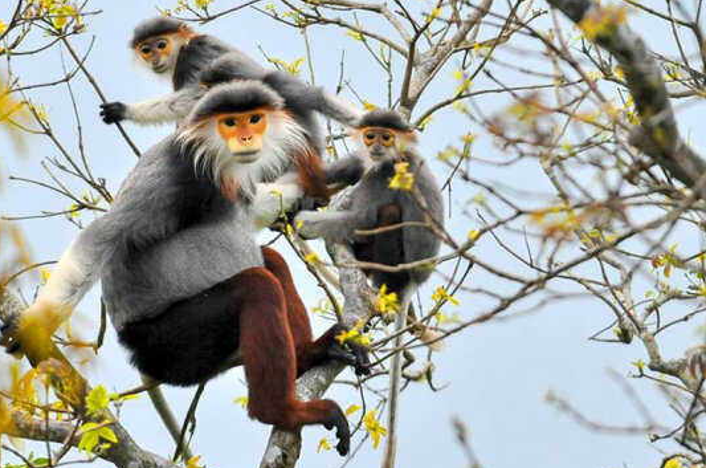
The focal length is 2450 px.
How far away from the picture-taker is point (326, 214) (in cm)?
996

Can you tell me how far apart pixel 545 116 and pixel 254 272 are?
2.99 m

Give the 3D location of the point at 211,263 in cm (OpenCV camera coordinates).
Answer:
(-49, 10, 851)

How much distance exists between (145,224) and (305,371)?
749 mm

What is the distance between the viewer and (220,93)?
8852 mm

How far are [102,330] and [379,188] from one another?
4.09 ft

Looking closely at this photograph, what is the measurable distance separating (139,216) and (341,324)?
30.8 inches

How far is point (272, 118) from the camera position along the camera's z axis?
9079 millimetres

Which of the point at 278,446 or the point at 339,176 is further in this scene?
the point at 339,176

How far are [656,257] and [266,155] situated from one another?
168 centimetres

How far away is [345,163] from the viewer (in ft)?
34.1

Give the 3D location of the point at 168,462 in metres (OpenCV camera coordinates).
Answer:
(-0.60, 0.75, 8.05)

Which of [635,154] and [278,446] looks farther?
[278,446]

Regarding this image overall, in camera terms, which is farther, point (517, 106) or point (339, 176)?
point (339, 176)

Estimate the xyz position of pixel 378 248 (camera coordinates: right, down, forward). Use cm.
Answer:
(10, 6, 983)

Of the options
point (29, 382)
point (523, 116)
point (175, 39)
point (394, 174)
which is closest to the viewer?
point (523, 116)

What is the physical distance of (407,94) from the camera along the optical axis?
9.90 metres

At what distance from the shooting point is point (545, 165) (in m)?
5.42

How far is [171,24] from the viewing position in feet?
46.0

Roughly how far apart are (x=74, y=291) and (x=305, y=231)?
242 cm

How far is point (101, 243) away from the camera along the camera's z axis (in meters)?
7.93

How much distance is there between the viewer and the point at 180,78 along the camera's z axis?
13844mm

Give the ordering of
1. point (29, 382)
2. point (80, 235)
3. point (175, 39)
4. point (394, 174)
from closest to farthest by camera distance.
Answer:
point (29, 382), point (80, 235), point (394, 174), point (175, 39)
